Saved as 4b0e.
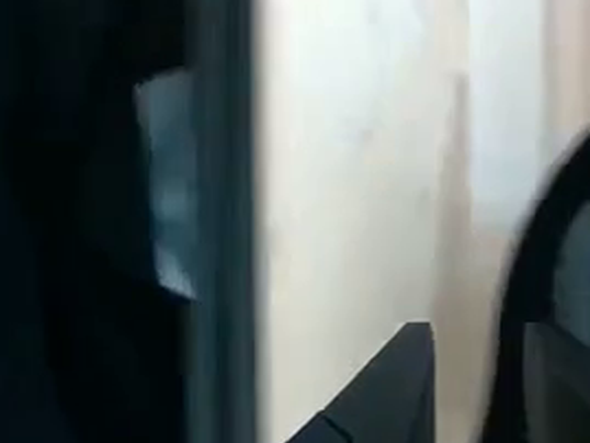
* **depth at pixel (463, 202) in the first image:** 155 millimetres.
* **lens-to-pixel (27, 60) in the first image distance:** 206 millimetres.
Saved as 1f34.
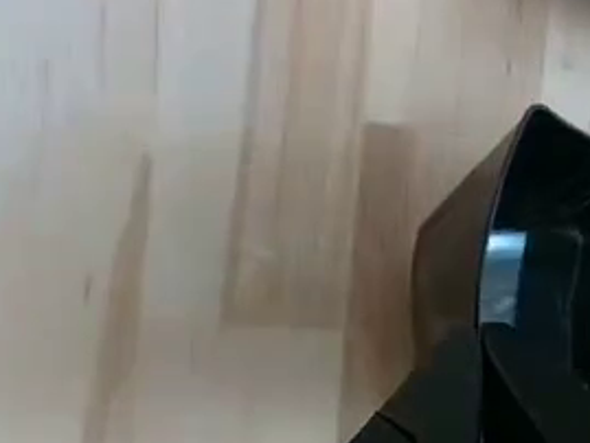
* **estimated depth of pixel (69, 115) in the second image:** 155 millimetres.
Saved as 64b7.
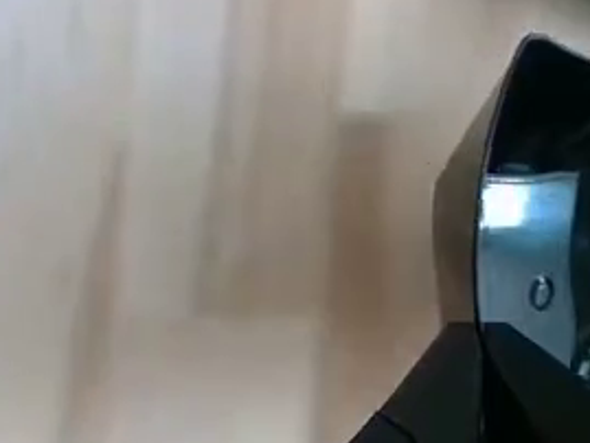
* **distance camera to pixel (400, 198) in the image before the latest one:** 164 millimetres.
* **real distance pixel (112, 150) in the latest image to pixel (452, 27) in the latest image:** 82 millimetres.
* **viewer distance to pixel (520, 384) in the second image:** 79 millimetres.
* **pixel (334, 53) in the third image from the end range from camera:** 170 millimetres.
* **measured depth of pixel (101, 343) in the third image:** 159 millimetres.
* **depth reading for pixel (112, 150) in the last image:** 157 millimetres.
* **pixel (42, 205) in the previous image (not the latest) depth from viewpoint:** 155 millimetres.
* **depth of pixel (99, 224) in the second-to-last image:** 156 millimetres.
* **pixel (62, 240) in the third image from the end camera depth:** 202 millimetres.
